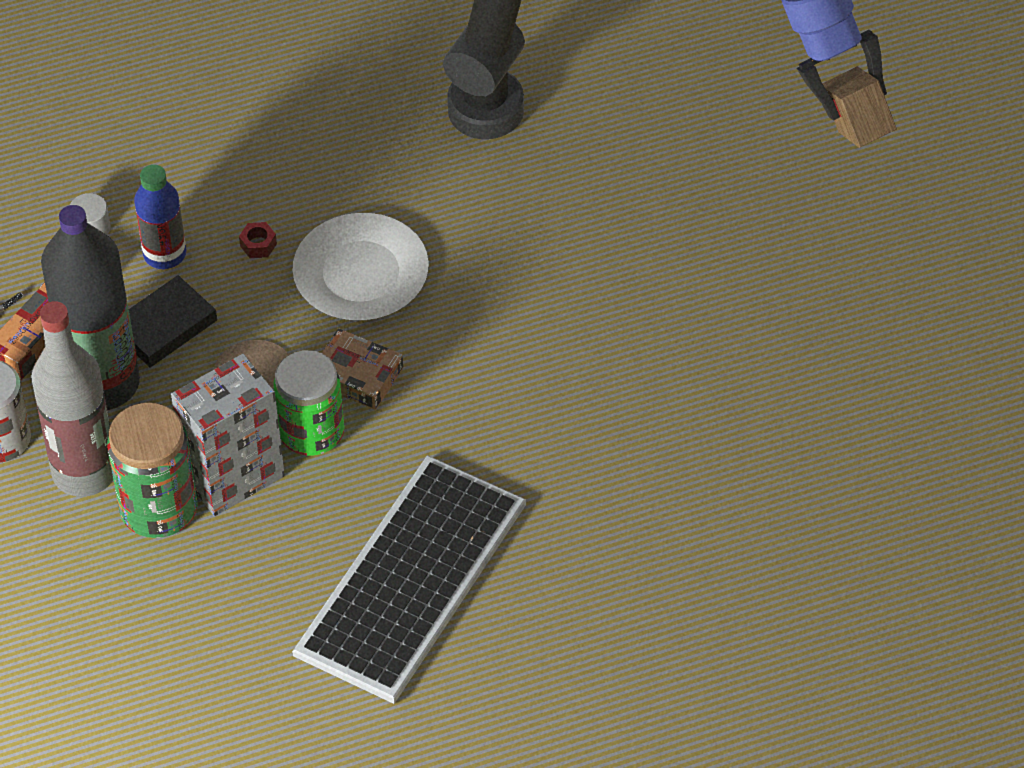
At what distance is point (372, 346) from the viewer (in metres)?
4.372

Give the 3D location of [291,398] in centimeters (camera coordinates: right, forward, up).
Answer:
(-25.0, 422.9, -1.6)

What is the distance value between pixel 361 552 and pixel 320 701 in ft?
0.630

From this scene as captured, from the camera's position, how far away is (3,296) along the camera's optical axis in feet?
14.634

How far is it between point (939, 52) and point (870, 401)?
0.546m

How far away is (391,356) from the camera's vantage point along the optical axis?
14.314 ft

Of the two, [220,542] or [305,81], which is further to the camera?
[305,81]

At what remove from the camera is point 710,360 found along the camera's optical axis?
438.6 cm

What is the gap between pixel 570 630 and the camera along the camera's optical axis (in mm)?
4171

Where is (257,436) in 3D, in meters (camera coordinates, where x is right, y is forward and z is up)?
(-0.286, 4.206, -0.059)

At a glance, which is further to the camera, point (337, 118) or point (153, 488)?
point (337, 118)

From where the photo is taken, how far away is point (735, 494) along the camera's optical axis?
4274mm

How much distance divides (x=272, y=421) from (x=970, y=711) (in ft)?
2.761

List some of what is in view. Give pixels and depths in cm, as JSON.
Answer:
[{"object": "plate", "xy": [360, 266], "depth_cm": 447.2}]

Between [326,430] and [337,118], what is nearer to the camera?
[326,430]

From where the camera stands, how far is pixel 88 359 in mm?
4143

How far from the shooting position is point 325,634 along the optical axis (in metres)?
4.153

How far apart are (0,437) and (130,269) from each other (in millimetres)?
314
